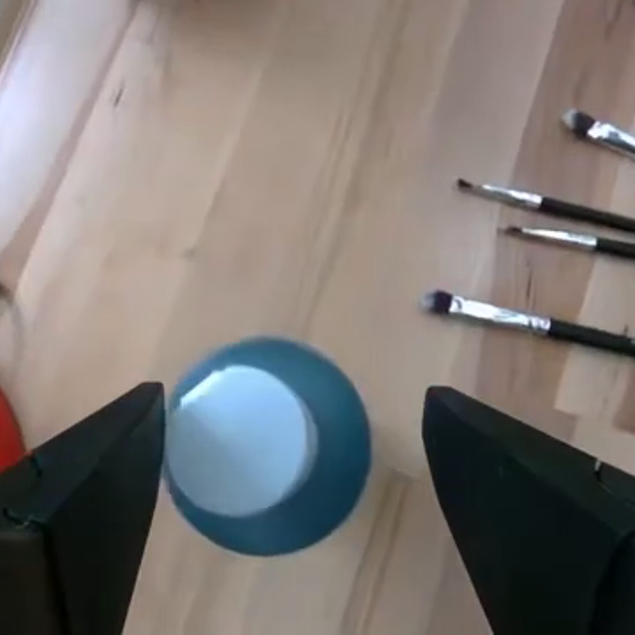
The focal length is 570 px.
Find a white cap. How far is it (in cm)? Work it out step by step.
Position in the image: (242, 434)
Edge pixels: (187, 495), (292, 390)
Size in pixels = sqrt((292 - 187)^2 + (495 - 390)^2) = 148 px
True size: about 2.8 cm
Distance from the camera = focal length * true size / size in pixels = 570 * 2.8 / 148 = 10.8 cm
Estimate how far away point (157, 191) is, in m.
0.302
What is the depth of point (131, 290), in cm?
29.3
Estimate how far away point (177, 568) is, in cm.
25.8
